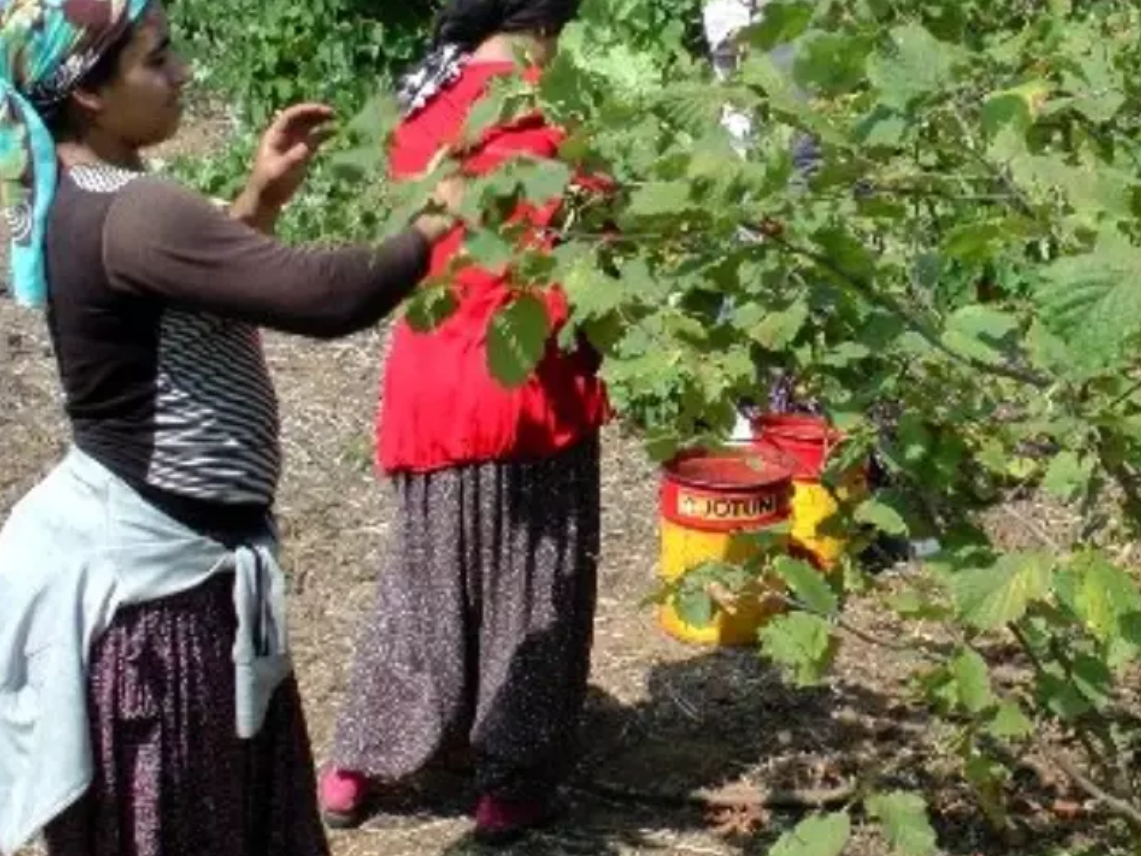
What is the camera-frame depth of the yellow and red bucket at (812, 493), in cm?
465.2
